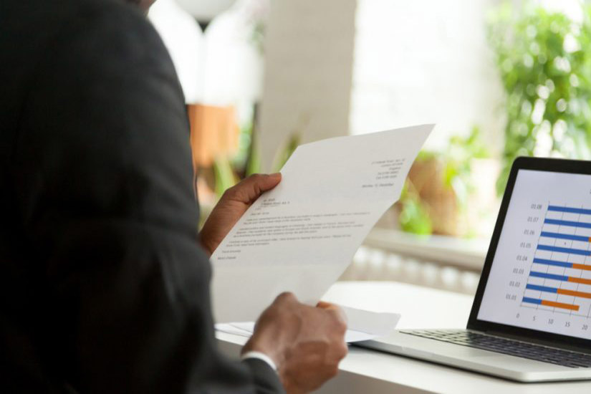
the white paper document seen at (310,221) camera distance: 5.1 feet
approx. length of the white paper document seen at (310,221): 1.0 feet
